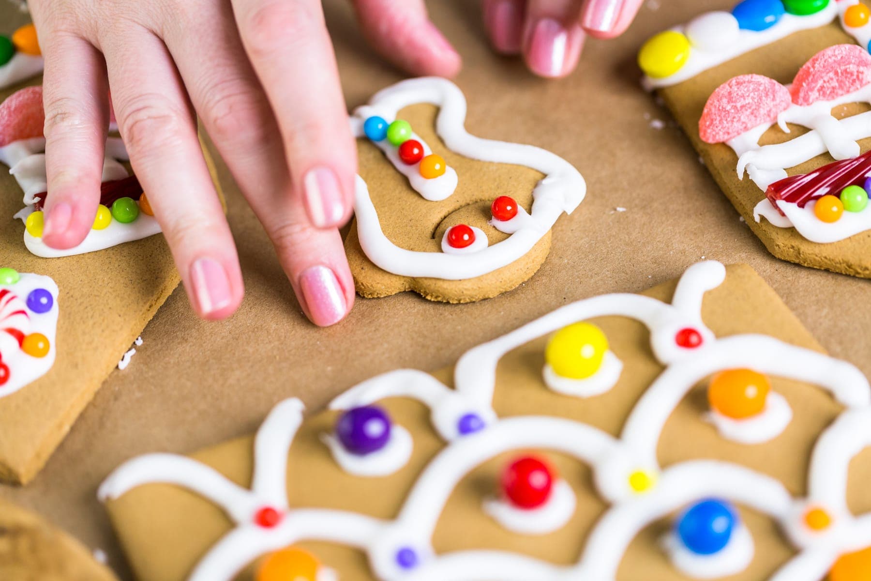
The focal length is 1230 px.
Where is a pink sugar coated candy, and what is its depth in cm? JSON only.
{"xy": [741, 107], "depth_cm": 37.0}
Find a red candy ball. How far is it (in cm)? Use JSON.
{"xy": [527, 482], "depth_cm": 28.5}
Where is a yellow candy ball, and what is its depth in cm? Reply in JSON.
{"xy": [577, 350], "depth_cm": 30.8}
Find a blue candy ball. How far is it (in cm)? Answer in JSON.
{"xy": [706, 526], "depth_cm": 27.7}
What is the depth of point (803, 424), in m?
0.302
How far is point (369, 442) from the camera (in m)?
0.297
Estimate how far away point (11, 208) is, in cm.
37.6
